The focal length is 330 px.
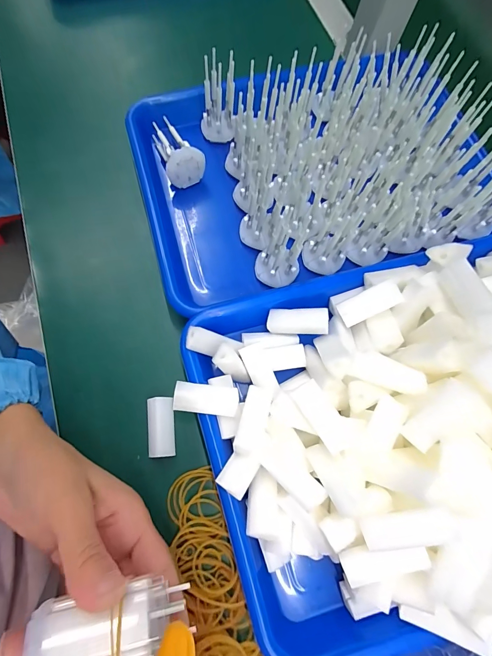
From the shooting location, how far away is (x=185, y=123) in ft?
1.198

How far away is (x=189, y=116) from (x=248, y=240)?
167 mm

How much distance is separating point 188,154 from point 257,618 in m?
0.365

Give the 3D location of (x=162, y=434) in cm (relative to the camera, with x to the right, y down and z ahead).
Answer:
(-6.7, 8.4, 25.1)

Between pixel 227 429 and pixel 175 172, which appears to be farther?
pixel 175 172

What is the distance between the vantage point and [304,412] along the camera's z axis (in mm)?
220

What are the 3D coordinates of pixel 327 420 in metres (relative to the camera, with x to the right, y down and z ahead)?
(0.050, 0.060, 0.215)

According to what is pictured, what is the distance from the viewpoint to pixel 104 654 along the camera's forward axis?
13.3 cm

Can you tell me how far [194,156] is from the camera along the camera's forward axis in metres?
0.311

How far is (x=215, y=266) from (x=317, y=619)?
11.13 inches

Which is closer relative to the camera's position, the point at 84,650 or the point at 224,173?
the point at 84,650

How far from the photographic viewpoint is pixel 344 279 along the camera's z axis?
0.947 ft

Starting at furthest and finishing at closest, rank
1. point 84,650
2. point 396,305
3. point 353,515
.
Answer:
point 396,305
point 353,515
point 84,650

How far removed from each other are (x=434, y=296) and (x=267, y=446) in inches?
6.49

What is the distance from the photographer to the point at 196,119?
1.200ft

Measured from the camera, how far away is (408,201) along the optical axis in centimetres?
29.5

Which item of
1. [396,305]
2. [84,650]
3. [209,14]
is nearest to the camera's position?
[84,650]

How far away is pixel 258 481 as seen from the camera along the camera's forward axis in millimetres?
225

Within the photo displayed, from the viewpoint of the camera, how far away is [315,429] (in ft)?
0.706

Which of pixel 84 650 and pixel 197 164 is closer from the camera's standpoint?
pixel 84 650

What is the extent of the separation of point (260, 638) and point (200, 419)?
0.140m

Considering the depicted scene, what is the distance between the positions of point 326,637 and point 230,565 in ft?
0.237

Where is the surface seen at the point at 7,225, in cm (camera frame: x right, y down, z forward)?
(-80.1, -34.0, 104.8)
